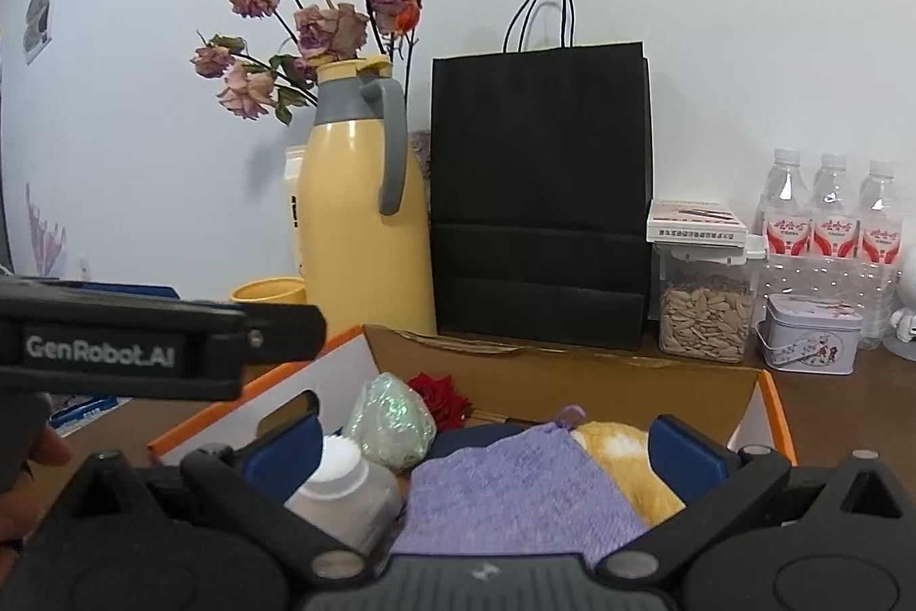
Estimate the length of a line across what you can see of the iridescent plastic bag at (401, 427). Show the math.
Real span ≈ 5.6 cm
Endpoints: (355, 403), (431, 443)
Span in the image = √((431 - 355)² + (443 - 403)²) = 86 px
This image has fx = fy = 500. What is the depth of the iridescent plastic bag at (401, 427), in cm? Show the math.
Depth = focal length · real span / span in the image = 500 · 5.6 / 86 = 32.6 cm
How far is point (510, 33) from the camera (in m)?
0.60
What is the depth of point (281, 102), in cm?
56.1
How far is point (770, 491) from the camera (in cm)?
7.2
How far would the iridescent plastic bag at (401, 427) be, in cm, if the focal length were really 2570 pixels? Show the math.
Depth = focal length · real span / span in the image = 2570 · 5.6 / 86 = 167.3 cm
